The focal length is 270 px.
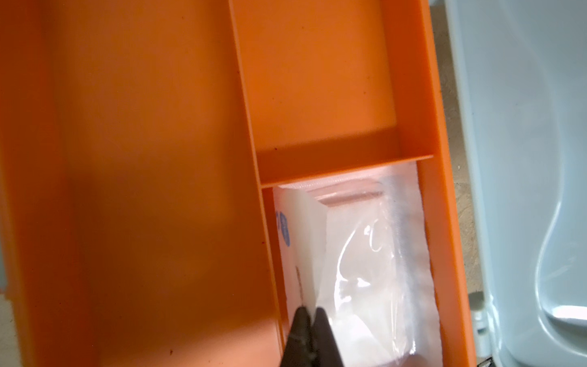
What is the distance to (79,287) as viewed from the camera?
107 mm

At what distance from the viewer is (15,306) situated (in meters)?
0.090

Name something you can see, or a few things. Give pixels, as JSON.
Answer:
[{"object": "clear plastic packet", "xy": [364, 266]}]

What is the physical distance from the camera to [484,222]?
11.1cm

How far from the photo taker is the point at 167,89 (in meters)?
0.105

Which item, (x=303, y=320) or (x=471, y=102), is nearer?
(x=303, y=320)

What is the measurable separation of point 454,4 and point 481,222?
3.40 inches

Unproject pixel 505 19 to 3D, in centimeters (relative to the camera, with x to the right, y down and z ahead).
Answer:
(8.8, -6.3, 10.4)

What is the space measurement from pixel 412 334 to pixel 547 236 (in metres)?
0.072

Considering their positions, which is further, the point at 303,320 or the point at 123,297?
the point at 123,297

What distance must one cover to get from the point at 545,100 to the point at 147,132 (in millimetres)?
158

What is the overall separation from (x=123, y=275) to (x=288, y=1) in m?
0.121

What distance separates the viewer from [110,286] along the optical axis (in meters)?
0.112

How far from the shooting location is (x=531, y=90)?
0.104 metres

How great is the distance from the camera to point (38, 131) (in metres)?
0.094

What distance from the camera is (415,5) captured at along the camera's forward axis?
0.096 metres

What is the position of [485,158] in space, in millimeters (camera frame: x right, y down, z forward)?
(81, -10, 110)
